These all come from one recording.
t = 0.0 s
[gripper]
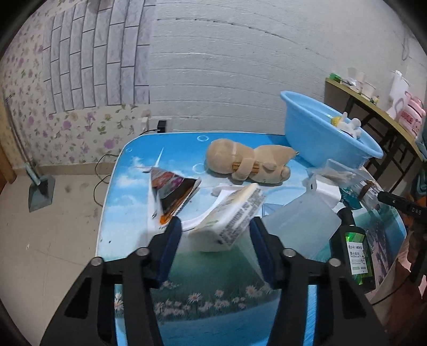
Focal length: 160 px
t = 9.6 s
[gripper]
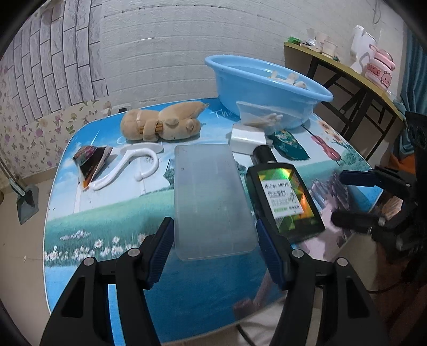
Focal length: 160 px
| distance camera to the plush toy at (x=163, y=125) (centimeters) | 18.9 |
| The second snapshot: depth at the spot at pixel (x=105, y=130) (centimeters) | 23.2 |
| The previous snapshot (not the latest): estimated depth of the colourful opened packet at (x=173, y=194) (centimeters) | 15.3 |
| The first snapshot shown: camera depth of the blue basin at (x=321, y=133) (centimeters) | 20.5 |
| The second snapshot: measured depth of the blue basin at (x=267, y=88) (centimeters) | 18.7 |
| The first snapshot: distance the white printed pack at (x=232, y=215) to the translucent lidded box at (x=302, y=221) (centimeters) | 7.7 |
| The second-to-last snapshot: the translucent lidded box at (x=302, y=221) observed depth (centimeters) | 13.8 |
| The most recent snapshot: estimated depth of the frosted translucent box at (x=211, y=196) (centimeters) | 12.5 |
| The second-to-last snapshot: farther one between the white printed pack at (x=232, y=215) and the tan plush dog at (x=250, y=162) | tan plush dog |
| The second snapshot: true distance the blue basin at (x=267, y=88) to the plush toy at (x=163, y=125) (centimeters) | 14.5 |
